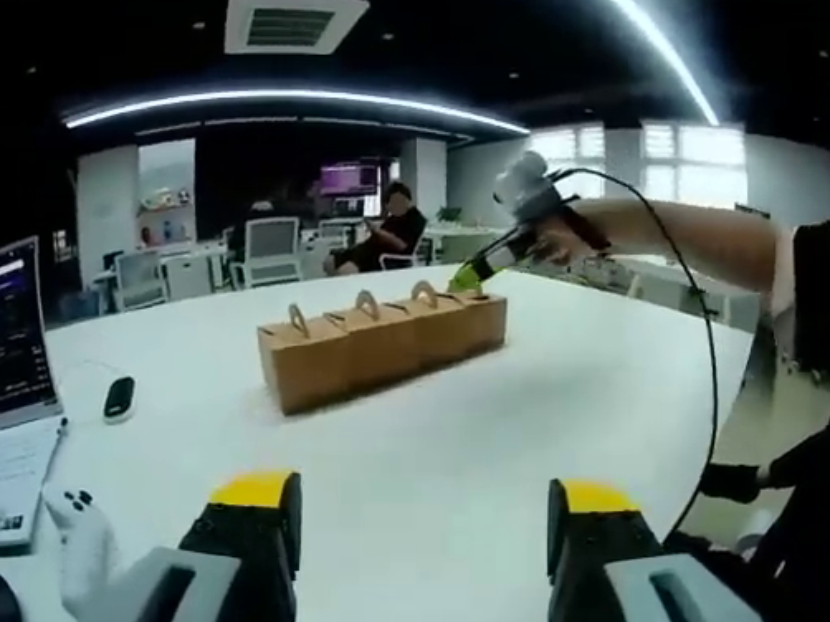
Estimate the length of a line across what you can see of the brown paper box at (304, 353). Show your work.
Actual span ≈ 12.6 cm
Edges: (289, 307), (322, 404)
Span in the image = sqrt((322 - 289)^2 + (404 - 307)^2) = 102 px
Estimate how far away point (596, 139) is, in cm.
422.3
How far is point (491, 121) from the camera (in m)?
4.59
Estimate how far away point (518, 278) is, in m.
1.15
